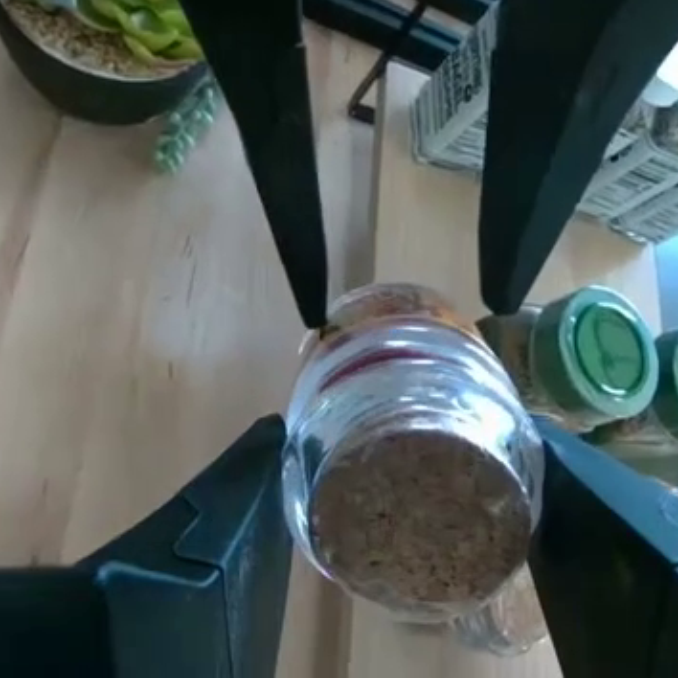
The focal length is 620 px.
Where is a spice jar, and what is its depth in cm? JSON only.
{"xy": [414, 454], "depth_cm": 8.1}
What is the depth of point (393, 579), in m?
0.09
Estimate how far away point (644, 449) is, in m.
0.23
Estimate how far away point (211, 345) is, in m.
0.30
